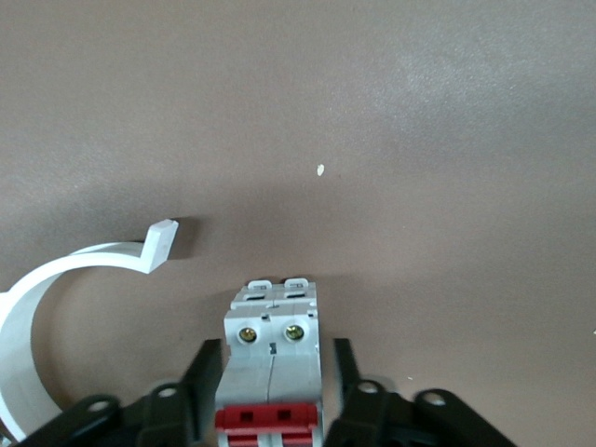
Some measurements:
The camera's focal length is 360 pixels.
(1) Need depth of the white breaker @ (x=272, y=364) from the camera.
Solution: approx. 5.2 inches
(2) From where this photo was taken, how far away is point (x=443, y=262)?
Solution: approx. 6.8 inches
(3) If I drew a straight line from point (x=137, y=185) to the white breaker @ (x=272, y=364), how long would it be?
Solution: approx. 4.1 inches
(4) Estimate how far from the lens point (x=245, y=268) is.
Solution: approx. 6.9 inches
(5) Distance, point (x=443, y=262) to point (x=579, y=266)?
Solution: approx. 2.6 inches
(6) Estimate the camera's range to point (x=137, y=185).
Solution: approx. 6.7 inches
